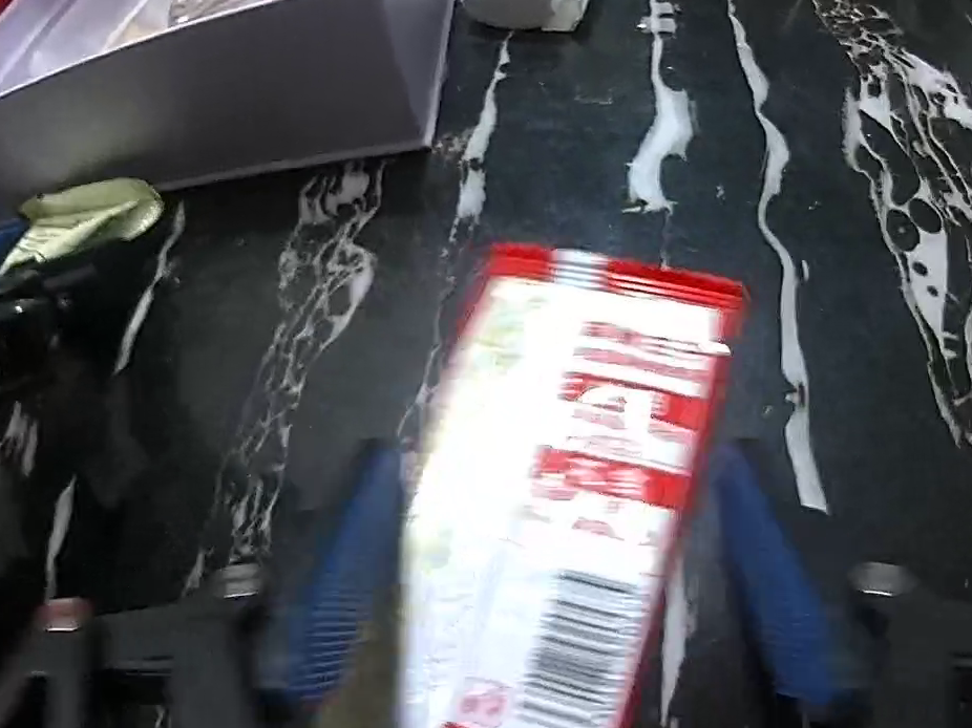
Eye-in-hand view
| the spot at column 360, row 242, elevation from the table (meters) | 0.000 |
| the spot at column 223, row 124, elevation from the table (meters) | 0.023 |
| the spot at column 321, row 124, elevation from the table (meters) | 0.016 |
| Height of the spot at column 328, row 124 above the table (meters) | 0.015 |
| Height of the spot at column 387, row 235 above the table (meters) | 0.000 |
